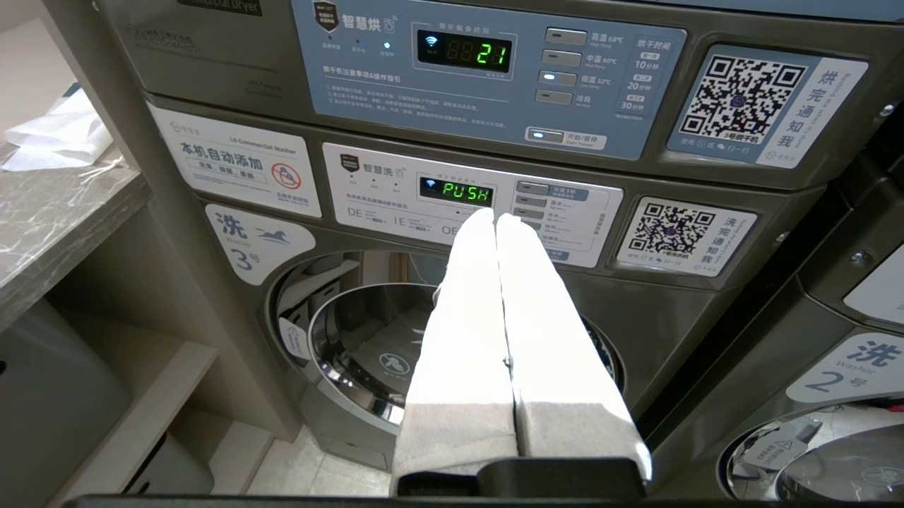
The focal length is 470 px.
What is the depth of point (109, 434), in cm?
77.6
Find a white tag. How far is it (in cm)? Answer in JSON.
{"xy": [686, 235], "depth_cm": 43.2}
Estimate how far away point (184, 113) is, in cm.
44.7
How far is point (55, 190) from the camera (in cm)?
53.2
